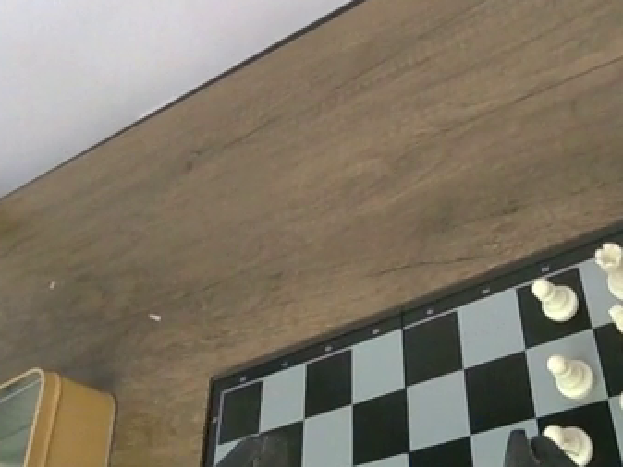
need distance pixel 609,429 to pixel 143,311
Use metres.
approx 0.38 m

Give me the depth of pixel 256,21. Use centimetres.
Pixel 256,21 sits about 65 cm away.

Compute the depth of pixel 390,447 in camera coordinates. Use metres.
Roughly 0.34 m.

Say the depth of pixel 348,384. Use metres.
Depth: 0.37 m.

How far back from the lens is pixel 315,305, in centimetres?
Estimated at 44 cm.

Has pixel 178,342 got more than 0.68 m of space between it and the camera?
No.

